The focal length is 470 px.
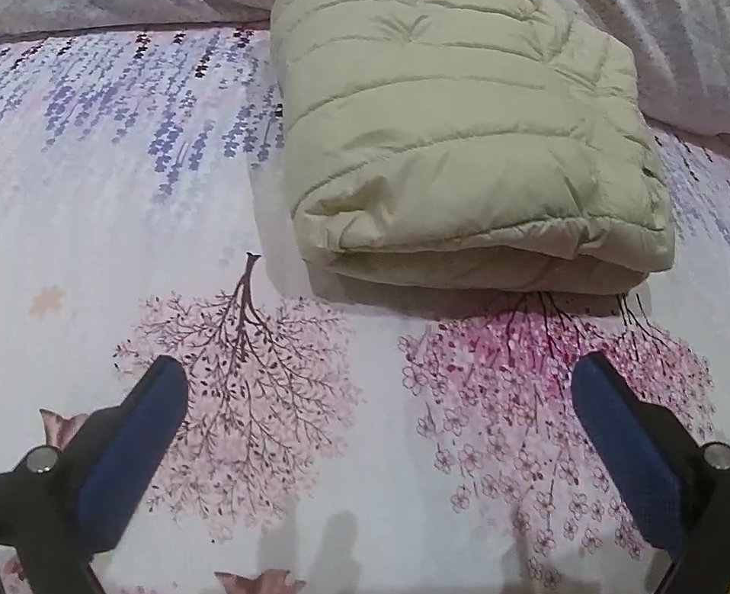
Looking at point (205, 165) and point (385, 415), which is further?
point (205, 165)

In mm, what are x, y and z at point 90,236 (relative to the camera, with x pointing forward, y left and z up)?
(257, 173, 32)

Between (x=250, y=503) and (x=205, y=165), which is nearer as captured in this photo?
(x=250, y=503)

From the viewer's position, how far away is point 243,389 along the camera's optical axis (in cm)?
23.6

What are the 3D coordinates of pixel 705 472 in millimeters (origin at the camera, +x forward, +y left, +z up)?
(68, -63, -36)

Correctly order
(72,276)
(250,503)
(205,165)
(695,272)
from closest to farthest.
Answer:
(250,503) → (72,276) → (205,165) → (695,272)

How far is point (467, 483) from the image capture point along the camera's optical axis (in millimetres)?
233

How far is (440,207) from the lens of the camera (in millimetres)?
245

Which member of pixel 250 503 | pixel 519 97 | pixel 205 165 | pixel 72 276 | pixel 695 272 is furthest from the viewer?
pixel 695 272

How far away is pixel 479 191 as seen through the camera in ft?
0.803

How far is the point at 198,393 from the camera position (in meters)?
0.229

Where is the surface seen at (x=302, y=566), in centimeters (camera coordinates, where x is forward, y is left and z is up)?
(19.4, 3.0, -12.8)

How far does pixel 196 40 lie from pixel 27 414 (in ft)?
1.186

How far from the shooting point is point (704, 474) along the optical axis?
68 millimetres

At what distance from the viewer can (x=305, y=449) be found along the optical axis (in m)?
0.226

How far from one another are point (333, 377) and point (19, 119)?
0.326m

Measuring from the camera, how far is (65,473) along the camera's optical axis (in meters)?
0.071

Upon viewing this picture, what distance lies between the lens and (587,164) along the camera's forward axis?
25.7cm

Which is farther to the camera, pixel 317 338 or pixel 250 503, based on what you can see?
pixel 317 338

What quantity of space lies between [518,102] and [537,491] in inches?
9.35

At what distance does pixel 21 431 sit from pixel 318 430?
0.526 feet

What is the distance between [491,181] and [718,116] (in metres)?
0.503

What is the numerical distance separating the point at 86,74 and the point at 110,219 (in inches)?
7.02
